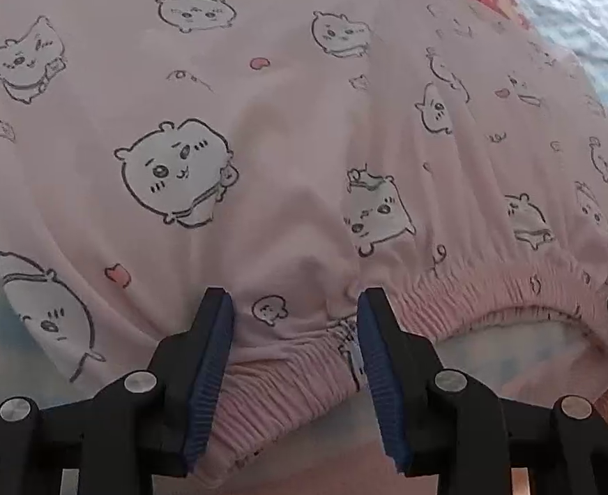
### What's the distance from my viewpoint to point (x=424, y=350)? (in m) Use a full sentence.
The depth of point (x=424, y=350) is 0.095 metres.

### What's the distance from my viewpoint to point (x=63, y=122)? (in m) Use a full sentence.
The depth of point (x=63, y=122) is 0.125 metres.

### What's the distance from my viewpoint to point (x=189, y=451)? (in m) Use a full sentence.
The depth of point (x=189, y=451) is 0.072 metres.

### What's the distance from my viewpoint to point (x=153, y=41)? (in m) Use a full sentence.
The depth of point (x=153, y=41) is 0.161 metres.

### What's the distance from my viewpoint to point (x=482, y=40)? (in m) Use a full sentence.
The depth of point (x=482, y=40) is 0.300 metres.

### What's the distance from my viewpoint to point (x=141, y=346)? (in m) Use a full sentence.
The depth of point (x=141, y=346) is 0.107 metres.

